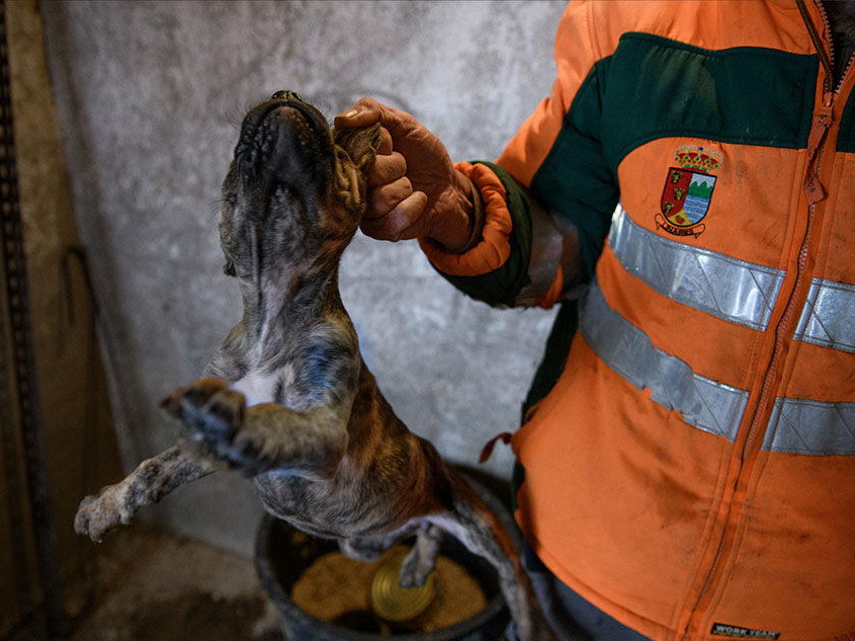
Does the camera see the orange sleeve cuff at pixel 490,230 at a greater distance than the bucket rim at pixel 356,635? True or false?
False.
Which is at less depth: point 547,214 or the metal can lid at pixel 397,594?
Point 547,214.
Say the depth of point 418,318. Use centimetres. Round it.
~120 centimetres.
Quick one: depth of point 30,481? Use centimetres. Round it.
~132 centimetres.
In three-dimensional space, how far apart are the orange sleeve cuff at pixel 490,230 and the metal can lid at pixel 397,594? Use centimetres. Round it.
~73 centimetres.
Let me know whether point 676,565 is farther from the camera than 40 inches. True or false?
False.
